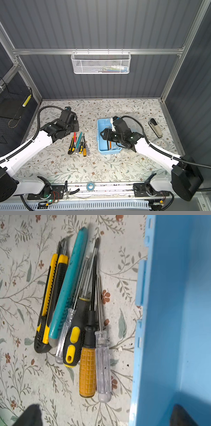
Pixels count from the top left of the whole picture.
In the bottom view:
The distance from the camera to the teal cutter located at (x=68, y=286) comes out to 11.0 inches.
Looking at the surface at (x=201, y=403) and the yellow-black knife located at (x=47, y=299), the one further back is the yellow-black knife located at (x=47, y=299).
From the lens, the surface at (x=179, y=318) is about 7.8 inches away.
